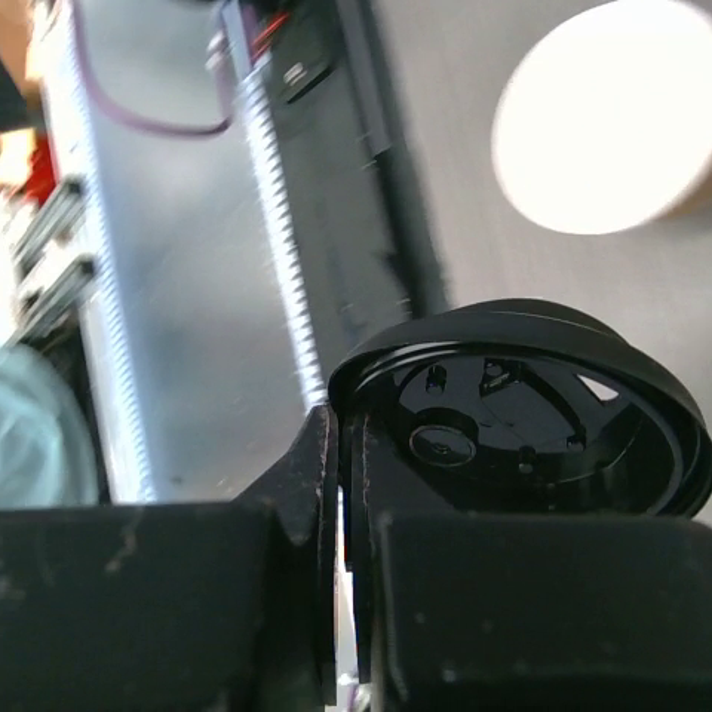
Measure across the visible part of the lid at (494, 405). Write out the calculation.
True size ~ 8.0 cm
Edges: (332, 404), (697, 408)
Apparent size = sqrt((697 - 332)**2 + (408 - 404)**2) = 365 px
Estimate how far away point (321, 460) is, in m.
0.10
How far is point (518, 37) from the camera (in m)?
0.35
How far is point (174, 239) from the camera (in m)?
0.64
